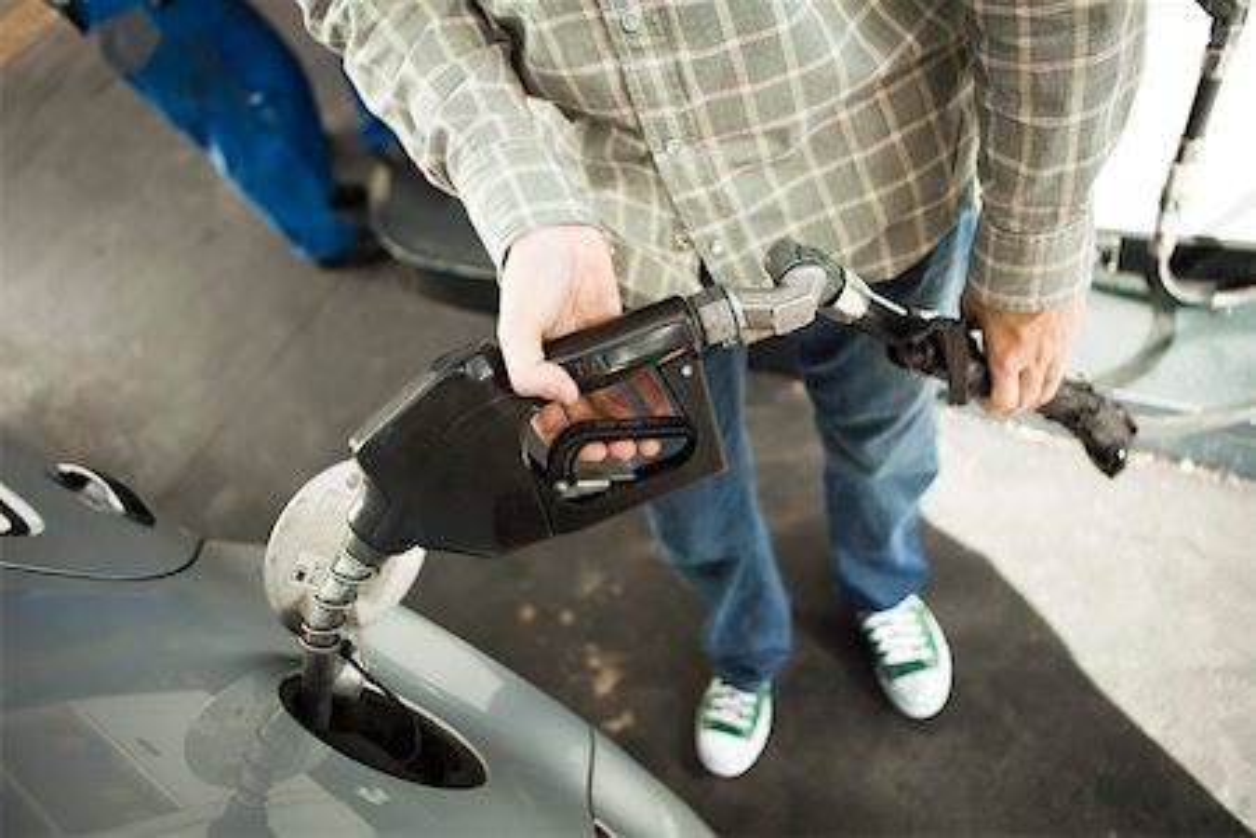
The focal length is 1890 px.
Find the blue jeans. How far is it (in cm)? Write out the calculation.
Location: (855, 479)
Edge pixels: (710, 657), (972, 205)
Apparent size = sqrt((972 - 710)^2 + (657 - 205)^2) = 522 px
Physical size ≈ 62.6 cm
Distance = focal length * physical size / apparent size = 1890 * 62.6 / 522 = 226.7 cm
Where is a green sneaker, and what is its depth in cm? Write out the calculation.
Location: (911, 657)
Edge pixels: (894, 607), (930, 716)
Apparent size = sqrt((930 - 894)^2 + (716 - 607)^2) = 115 px
Physical size ≈ 15.3 cm
Distance = focal length * physical size / apparent size = 1890 * 15.3 / 115 = 251.5 cm
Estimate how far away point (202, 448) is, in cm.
324.1
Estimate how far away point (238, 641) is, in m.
1.861
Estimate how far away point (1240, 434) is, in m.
2.601
